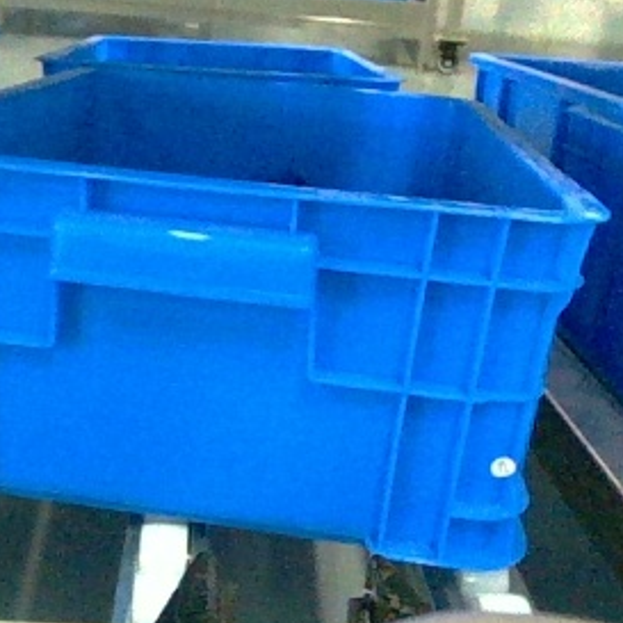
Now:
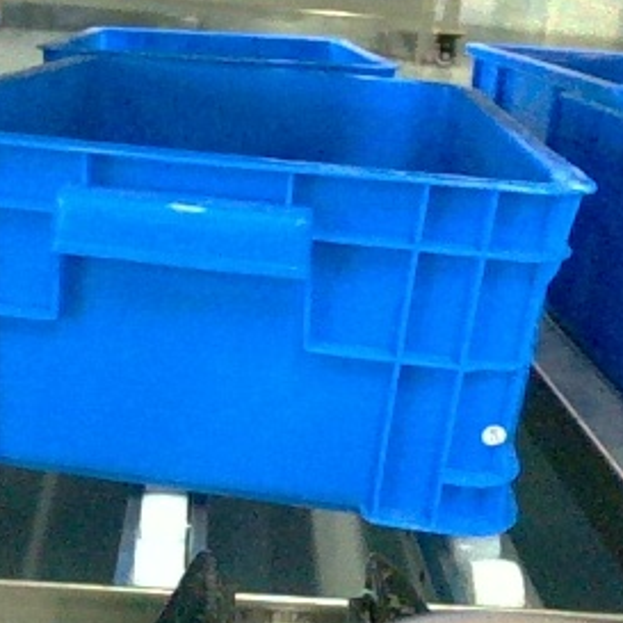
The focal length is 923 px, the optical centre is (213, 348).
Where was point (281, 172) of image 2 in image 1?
[286, 198]
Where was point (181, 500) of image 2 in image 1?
[181, 531]
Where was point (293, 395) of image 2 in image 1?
[296, 426]
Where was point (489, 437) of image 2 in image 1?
[498, 468]
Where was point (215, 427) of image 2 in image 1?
[217, 457]
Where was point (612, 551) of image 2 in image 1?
out of view
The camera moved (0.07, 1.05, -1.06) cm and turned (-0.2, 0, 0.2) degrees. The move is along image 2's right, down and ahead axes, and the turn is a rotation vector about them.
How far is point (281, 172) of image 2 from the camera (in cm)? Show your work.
Match in image 1: (286, 198)
Lens distortion: small
With the camera's turn undone = (286, 198) rotated by (0.2, 0, -0.2) degrees = (286, 194)
Disparity in y = 194 - 172 = 22 px
Pixels from centre = 194 - 348 = -154 px
Depth = (focal length * move down - pixels from centre * move ahead) / disparity = (923 * 1.05 - (-154) * (-1.06)) / 22 = (969.15 - 163.24) / 22 = 805.91 / 22 = 36.6 cm
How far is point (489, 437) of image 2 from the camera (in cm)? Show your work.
Match in image 1: (498, 468)
Lens distortion: small
With the camera's turn undone = (498, 468) rotated by (0.2, 0, -0.2) degrees = (498, 464)
Disparity in y = 464 - 437 = 27 px
Pixels from centre = 464 - 348 = 116 px
Depth = (focal length * move down - pixels from centre * move ahead) / disparity = (923 * 1.05 - 116 * (-1.06)) / 27 = (969.15 - (-122.96)) / 27 = 1092.11 / 27 = 40.4 cm
